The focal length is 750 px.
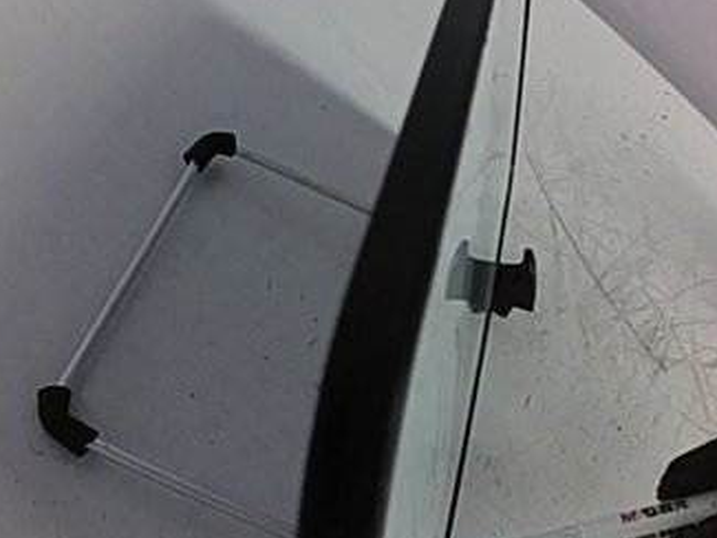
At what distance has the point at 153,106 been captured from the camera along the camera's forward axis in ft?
1.11

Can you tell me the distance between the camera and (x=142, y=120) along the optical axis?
0.33 m

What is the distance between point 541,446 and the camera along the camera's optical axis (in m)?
0.33

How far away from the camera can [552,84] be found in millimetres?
521

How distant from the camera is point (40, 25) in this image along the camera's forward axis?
0.33 m

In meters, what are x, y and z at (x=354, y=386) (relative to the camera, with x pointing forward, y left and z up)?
(0.062, 0.000, -0.010)

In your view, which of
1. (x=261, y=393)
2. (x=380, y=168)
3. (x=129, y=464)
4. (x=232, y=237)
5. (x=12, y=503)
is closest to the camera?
(x=12, y=503)

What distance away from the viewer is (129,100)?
33.3 cm

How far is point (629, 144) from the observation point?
1.724ft

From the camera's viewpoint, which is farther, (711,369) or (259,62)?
(711,369)

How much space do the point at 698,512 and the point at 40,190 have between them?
0.26m

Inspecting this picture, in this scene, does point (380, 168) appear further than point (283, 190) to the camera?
Yes

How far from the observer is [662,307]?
428 millimetres

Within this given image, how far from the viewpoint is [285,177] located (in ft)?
1.15

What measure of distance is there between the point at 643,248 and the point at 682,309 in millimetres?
47

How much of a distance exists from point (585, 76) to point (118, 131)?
380 mm

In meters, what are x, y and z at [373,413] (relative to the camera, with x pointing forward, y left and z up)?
(0.061, -0.001, -0.012)

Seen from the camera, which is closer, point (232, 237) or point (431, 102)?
point (431, 102)

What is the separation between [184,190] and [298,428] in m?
0.11

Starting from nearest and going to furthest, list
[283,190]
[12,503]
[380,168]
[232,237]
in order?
1. [12,503]
2. [232,237]
3. [283,190]
4. [380,168]

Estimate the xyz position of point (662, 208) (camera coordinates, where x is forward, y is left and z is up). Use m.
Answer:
(0.495, -0.213, 0.042)

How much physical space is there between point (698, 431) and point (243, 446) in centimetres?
25.9

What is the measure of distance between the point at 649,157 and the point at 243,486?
406 mm
